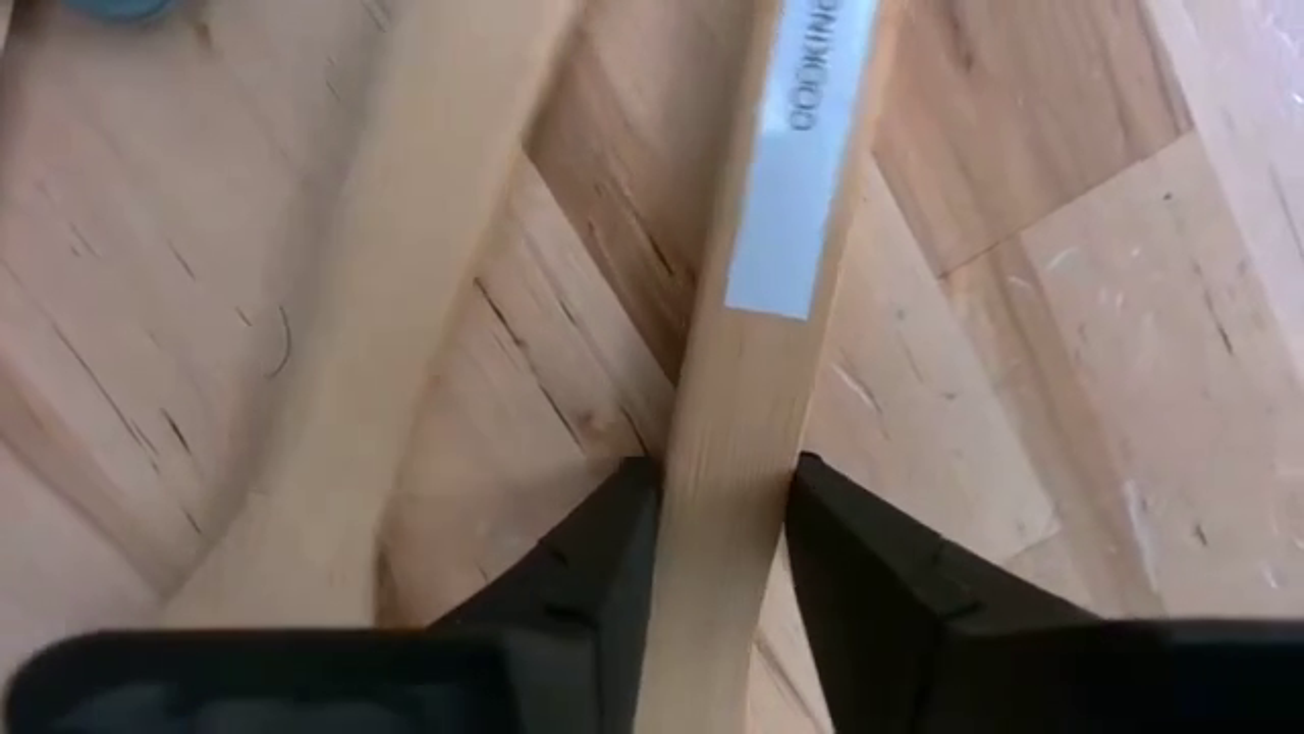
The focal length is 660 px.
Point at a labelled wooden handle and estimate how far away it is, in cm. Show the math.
Pixel: (758, 306)
Opposite edges: (689, 348), (816, 376)
Apparent size = sqrt((816 - 689)**2 + (376 - 348)**2) = 130 px
Physical size ~ 1.8 cm
Depth = focal length * physical size / apparent size = 660 * 1.8 / 130 = 9.1 cm
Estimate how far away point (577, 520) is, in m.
0.08
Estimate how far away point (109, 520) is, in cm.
9.0
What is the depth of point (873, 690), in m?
0.07
